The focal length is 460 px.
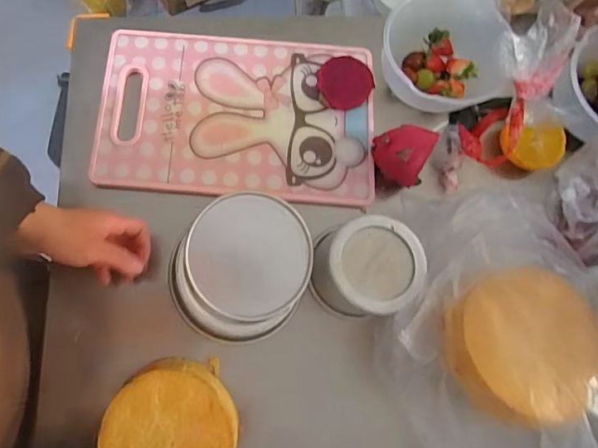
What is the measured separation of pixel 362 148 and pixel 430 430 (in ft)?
1.047

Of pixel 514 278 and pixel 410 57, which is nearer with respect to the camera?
pixel 514 278

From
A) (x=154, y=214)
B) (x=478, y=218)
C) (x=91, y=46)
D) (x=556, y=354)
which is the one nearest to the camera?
(x=556, y=354)

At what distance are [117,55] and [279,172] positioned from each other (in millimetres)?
272

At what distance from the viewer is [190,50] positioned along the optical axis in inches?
23.50

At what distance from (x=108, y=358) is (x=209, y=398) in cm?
16.6

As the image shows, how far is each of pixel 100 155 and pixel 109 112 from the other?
67mm

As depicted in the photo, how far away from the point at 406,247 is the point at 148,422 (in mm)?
316

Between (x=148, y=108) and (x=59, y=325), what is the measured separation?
0.974ft

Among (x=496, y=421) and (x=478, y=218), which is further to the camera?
(x=478, y=218)

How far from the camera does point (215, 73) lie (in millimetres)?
592

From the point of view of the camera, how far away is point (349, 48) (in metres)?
0.632

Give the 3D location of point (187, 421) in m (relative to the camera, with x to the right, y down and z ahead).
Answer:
(-0.116, 0.195, 0.477)

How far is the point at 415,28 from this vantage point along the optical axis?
627 mm

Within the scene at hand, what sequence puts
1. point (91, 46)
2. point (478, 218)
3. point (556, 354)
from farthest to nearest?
point (91, 46) → point (478, 218) → point (556, 354)

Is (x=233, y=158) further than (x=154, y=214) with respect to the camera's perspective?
No

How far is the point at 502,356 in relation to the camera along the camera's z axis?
18.45 inches

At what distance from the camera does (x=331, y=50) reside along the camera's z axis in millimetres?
625

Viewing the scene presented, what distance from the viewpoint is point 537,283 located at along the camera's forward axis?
1.601 feet

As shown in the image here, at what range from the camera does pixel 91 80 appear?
1.980 feet

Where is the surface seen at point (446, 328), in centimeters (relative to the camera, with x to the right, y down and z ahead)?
(13.7, 9.7, 49.3)

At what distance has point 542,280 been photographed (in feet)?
1.605

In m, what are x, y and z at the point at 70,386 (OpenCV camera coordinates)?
(-0.279, 0.194, 0.548)
